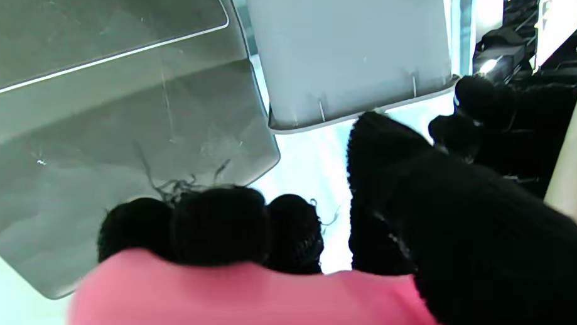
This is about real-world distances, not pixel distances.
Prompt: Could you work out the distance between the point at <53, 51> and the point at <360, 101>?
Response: Approximately 32.1 cm.

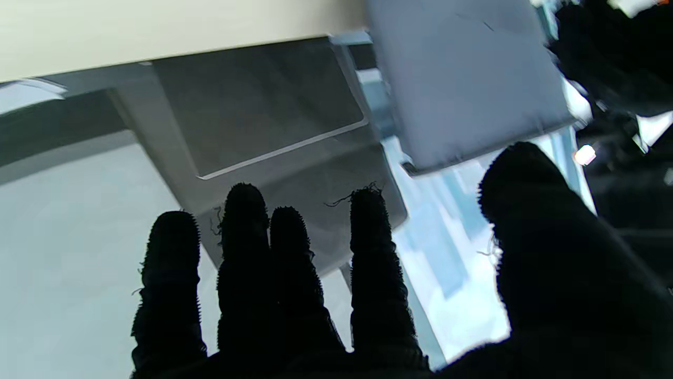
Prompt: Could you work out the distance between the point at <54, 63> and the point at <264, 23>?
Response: Approximately 22.3 cm.

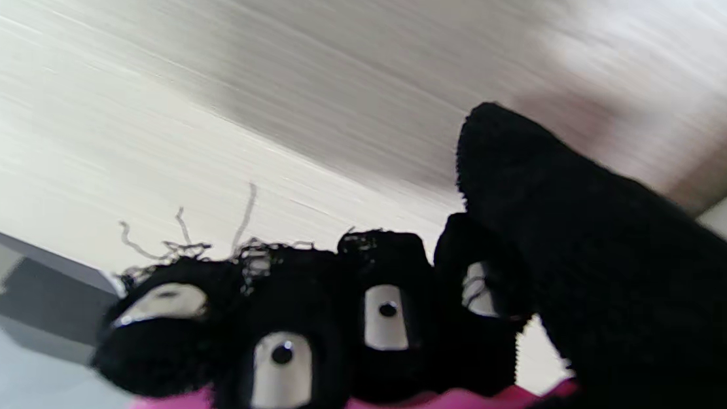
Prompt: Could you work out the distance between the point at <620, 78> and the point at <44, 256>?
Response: Approximately 54.5 cm.

